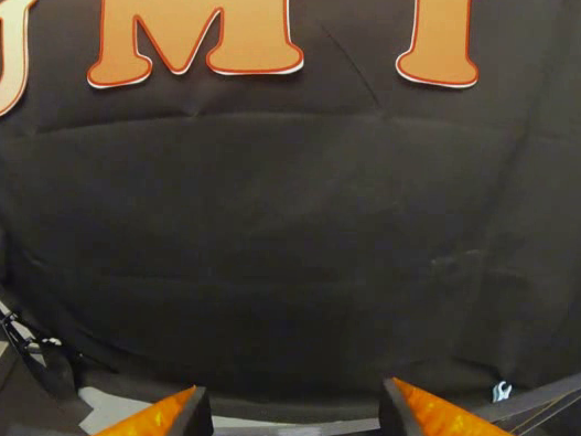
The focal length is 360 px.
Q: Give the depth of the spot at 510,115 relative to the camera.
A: 58.3 centimeters
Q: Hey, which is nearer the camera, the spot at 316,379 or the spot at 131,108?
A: the spot at 131,108
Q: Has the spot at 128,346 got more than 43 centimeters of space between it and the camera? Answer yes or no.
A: yes
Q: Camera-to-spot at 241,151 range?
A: 59.9 centimeters
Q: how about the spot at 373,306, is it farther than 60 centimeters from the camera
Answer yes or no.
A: yes
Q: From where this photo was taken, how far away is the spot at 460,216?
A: 68.4 centimeters
